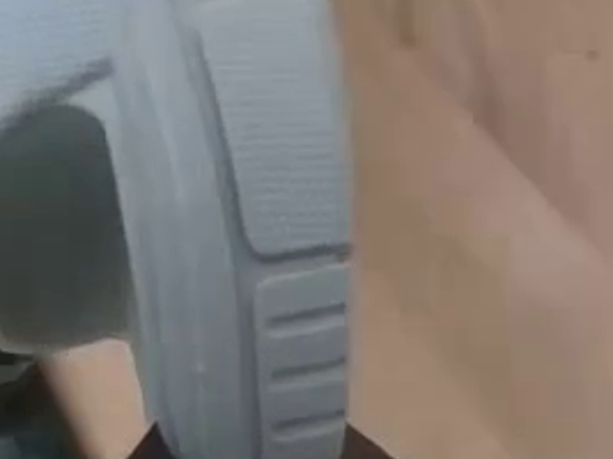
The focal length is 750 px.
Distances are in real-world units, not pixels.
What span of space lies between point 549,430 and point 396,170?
0.255ft

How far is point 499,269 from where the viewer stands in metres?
0.20

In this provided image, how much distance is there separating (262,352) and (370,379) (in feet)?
0.46

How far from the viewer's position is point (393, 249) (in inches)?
8.33

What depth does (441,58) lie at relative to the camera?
21.5 centimetres

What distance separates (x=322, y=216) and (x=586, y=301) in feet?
0.46

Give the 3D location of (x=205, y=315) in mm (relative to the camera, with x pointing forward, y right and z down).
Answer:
(73, -10, 9)

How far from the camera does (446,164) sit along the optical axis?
21.1cm

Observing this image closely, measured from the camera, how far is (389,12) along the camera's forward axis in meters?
0.22

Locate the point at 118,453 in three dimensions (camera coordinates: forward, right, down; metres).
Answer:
(0.228, -0.060, 0.072)

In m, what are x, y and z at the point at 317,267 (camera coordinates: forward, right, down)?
(0.074, 0.001, 0.004)

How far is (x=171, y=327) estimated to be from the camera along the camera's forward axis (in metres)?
0.07

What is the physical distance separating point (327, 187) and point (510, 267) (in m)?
0.14

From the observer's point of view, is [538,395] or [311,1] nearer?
[311,1]

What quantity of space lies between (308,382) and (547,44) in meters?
0.16

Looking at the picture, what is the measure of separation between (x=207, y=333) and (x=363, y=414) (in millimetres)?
144

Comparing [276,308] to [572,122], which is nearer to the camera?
[276,308]

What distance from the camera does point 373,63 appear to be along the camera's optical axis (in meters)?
0.22

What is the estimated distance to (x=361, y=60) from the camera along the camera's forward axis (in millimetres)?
221

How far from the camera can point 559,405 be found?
0.20 metres

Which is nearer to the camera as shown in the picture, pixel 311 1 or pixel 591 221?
pixel 311 1
